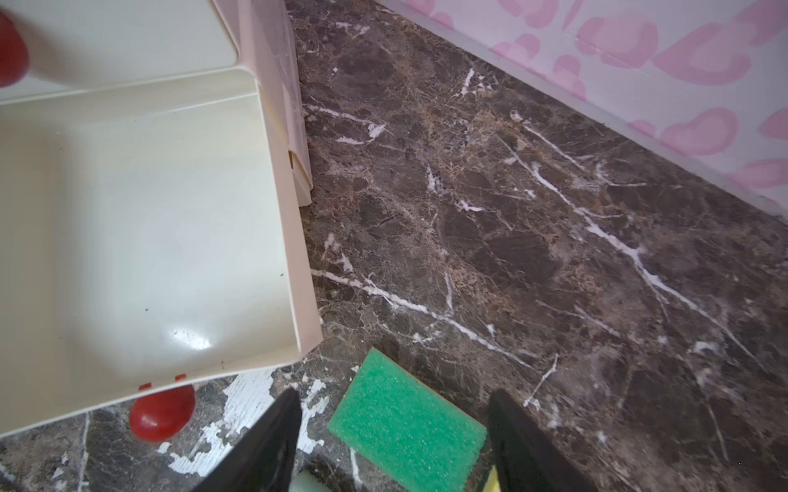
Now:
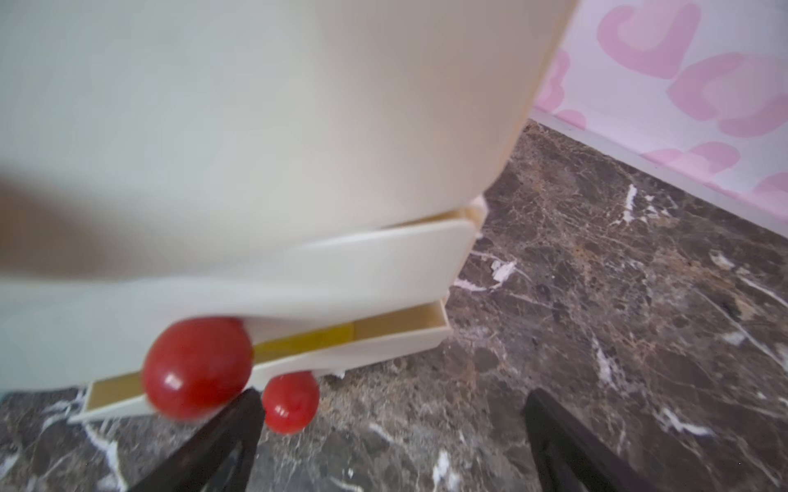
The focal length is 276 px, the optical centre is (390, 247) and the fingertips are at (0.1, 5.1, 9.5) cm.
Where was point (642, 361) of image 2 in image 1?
[454, 177]
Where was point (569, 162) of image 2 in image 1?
[431, 53]
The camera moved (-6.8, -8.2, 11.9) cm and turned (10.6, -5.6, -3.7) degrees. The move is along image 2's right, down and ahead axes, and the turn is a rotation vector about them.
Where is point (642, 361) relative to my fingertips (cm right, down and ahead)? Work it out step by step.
Match in image 1: (454, 177)
Lens distortion: small
Without the rotation = (454, 177) rotated by (-10.6, 5.6, 3.7) degrees = (484, 233)
Shift in x = 484 - 642 = -158 px
Pixels from centre = 484 - 390 = 94 px
Depth = (focal length * move right - pixels from centre * move ahead) / shift = (276 * (-6.8) - 94 * 11.9) / (-158) = (-1876.8 - 1118.6) / (-158) = -2995.4 / (-158) = 19.0 cm
Right of the camera ≈ 17.4 cm
Down from the camera ≈ 7.4 cm
From the fingertips = (right, down, depth) - fingertips = (17.4, 7.4, 19.0) - (0.1, 5.1, 9.5) = (17.3, 2.3, 9.5) cm
Between the fingers? no
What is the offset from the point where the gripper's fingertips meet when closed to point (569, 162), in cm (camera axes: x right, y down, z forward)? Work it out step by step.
Match in image 1: (431, 53)
Lens distortion: small
Without the rotation = (431, 53) rotated by (-10.6, 5.6, 3.7) degrees = (463, 122)
Shift in x = 463 - 569 = -106 px
Pixels from centre = 463 - 390 = 73 px
Depth = (focal length * move right - pixels from centre * move ahead) / shift = (276 * (-6.8) - 73 * 11.9) / (-106) = (-1876.8 - 868.7) / (-106) = -2745.5 / (-106) = 25.9 cm
Right of the camera ≈ 16.8 cm
Down from the camera ≈ -7.4 cm
From the fingertips = (right, down, depth) - fingertips = (16.8, -7.4, 25.9) - (0.1, 5.1, 9.5) = (16.7, -12.5, 16.4) cm
Between the fingers? no
